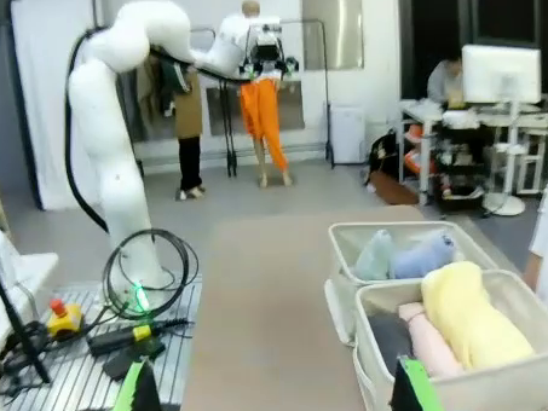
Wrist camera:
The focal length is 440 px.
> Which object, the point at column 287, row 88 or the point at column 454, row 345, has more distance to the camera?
the point at column 287, row 88
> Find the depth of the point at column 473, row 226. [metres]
around 2.89 m
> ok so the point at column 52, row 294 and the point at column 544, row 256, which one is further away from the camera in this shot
the point at column 52, row 294
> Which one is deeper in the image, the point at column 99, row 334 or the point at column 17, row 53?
the point at column 17, row 53
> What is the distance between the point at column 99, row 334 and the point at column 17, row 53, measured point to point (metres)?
around 3.64 m
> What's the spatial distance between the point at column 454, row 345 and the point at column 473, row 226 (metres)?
around 2.58 m
